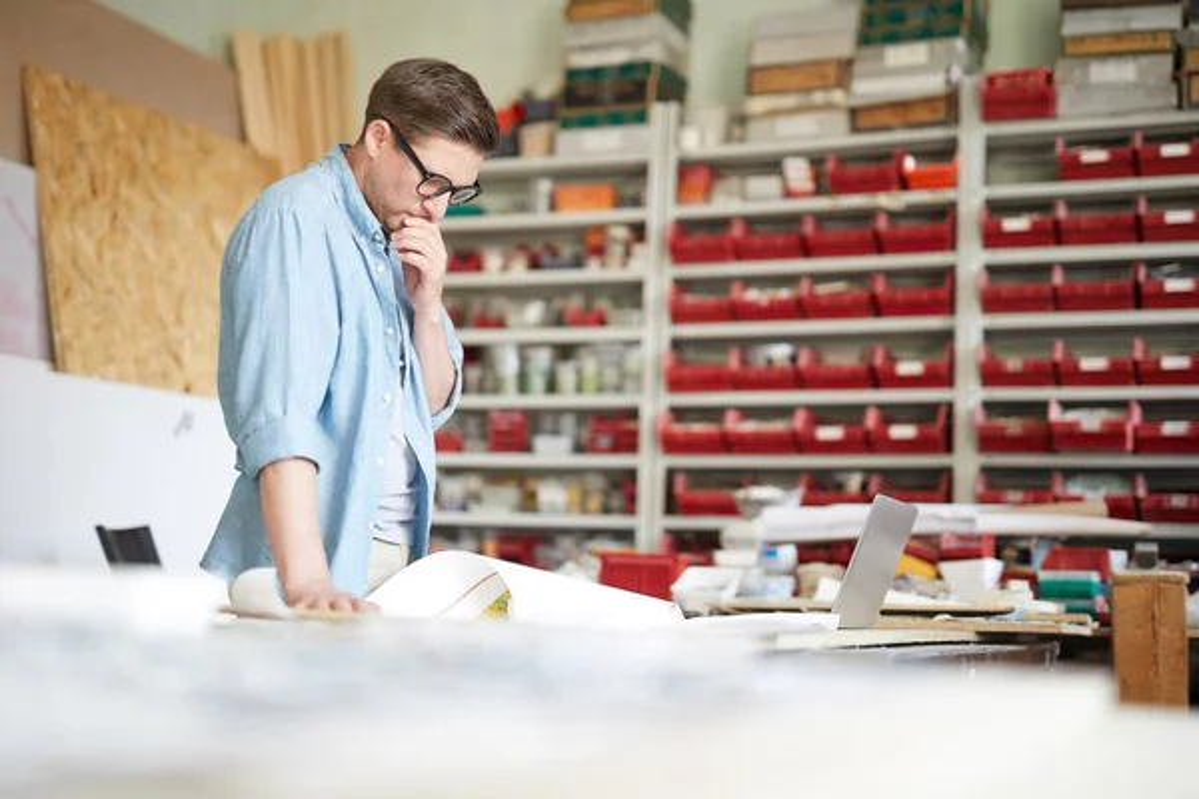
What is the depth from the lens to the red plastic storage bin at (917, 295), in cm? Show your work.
Edges: (872, 295), (953, 293)
Physical size parallel to the image plane ~ 29.6 cm
Apparent size = sqrt((953 - 872)**2 + (295 - 293)**2) = 81 px
Focal length ~ 1460 px
Distance = focal length * physical size / apparent size = 1460 * 29.6 / 81 = 533.5 cm
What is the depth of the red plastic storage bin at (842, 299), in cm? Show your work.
Edges: (800, 299), (872, 299)
Physical size parallel to the image plane ~ 26.7 cm
Apparent size = 872 - 800 = 72 px
Distance = focal length * physical size / apparent size = 1460 * 26.7 / 72 = 541.4 cm
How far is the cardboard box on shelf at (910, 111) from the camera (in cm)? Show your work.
Edges: (851, 123), (957, 106)
Physical size parallel to the image plane ~ 39.7 cm
Apparent size = sqrt((957 - 851)**2 + (123 - 106)**2) = 107 px
Distance = focal length * physical size / apparent size = 1460 * 39.7 / 107 = 541.7 cm
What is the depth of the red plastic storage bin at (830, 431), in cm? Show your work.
Edges: (795, 430), (865, 431)
Physical size parallel to the image plane ~ 25.5 cm
Apparent size = sqrt((865 - 795)**2 + (431 - 430)**2) = 70 px
Distance = focal length * physical size / apparent size = 1460 * 25.5 / 70 = 531.9 cm
